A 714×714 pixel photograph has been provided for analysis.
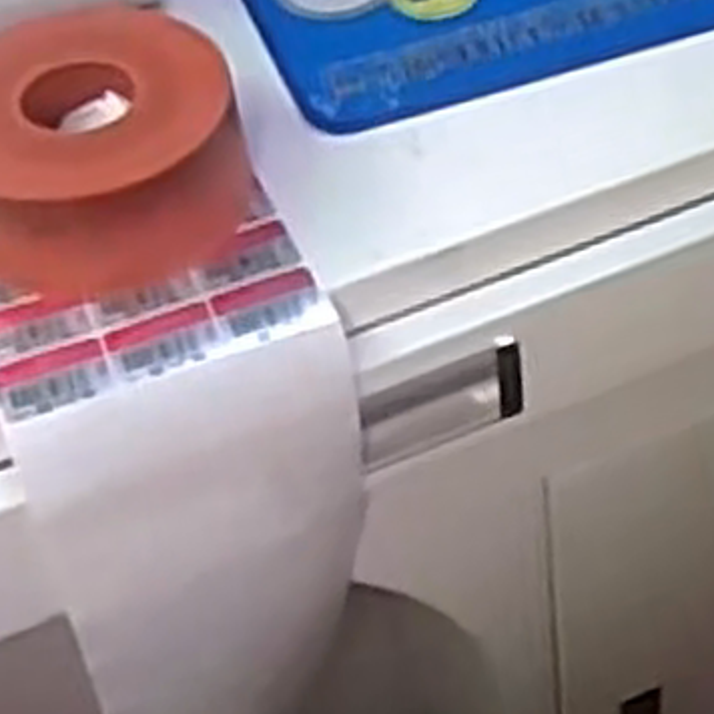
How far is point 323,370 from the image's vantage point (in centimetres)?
52.4

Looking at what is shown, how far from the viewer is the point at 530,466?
2.072 feet

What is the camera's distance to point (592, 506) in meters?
0.665

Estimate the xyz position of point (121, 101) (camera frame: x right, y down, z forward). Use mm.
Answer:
(-78, -86, 542)

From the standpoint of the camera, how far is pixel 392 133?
1.883ft

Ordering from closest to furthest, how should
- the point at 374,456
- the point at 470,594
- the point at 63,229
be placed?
the point at 63,229 → the point at 374,456 → the point at 470,594

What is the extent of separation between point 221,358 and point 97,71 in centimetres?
10.8

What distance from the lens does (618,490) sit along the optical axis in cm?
66.8

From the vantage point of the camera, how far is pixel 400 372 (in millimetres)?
537

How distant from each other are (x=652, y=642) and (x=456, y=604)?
0.500ft

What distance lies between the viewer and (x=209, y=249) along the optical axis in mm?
537

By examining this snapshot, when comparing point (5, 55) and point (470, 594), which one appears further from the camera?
point (470, 594)

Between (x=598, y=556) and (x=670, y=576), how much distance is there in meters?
0.065

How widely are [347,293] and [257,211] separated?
0.051 meters

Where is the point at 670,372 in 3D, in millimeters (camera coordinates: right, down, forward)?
(127, 6, 623)

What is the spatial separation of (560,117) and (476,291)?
0.250 ft

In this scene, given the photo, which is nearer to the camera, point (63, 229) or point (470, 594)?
point (63, 229)

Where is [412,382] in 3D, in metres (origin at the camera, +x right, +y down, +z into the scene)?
(0.019, 0.009, 0.540)

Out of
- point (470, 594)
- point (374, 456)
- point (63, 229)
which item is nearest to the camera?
point (63, 229)

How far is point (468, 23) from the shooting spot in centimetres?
61.4

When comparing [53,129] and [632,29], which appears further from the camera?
[632,29]

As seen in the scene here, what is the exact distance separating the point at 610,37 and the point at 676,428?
0.168 metres

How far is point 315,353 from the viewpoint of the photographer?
520mm
